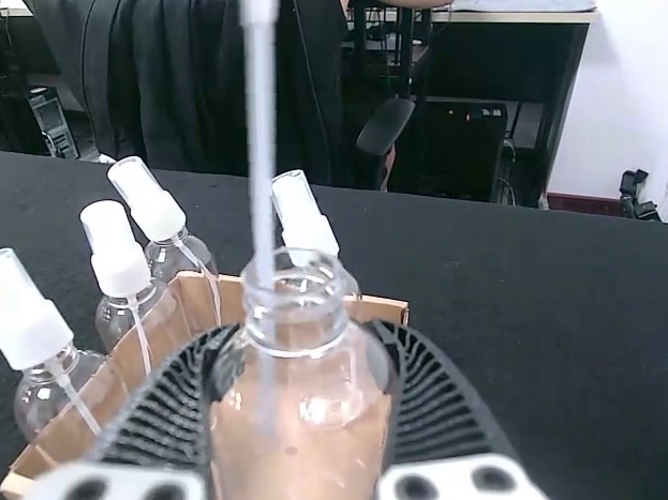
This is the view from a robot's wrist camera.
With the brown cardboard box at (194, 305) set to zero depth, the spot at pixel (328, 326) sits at -16.7cm.
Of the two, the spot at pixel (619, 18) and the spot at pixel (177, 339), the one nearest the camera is the spot at pixel (177, 339).
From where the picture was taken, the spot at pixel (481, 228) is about 39.0cm away.
